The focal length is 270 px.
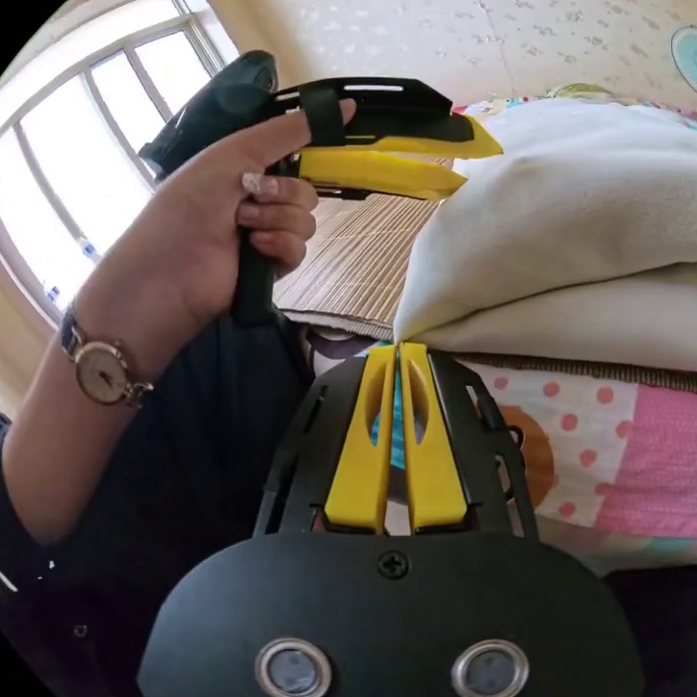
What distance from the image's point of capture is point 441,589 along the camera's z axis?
36 millimetres

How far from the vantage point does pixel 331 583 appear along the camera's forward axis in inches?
1.58

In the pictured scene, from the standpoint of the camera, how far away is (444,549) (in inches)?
1.69

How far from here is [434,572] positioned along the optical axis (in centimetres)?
3.9

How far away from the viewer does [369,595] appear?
38 mm

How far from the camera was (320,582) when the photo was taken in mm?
41

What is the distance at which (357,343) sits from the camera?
0.210 metres

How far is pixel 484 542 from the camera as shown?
4.2cm
